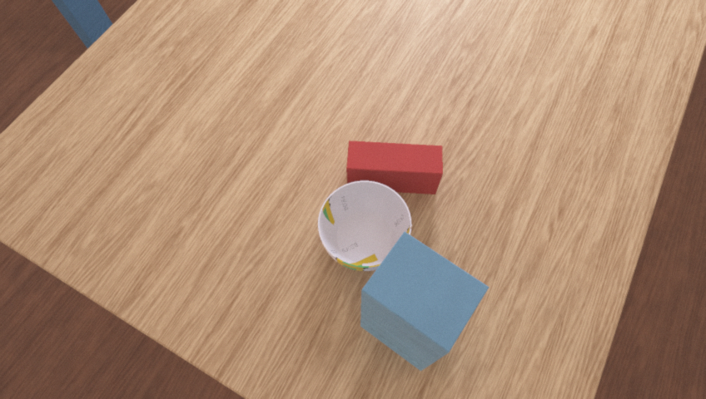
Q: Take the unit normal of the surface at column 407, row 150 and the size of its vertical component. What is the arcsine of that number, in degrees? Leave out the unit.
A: 90
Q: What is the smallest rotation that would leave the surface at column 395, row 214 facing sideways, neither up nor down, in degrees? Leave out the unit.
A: 27
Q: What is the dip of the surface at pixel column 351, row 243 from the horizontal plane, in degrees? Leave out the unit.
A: 0
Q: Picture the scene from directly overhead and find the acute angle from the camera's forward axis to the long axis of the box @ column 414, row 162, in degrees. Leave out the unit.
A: 85
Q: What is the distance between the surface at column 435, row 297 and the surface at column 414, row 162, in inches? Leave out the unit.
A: 8
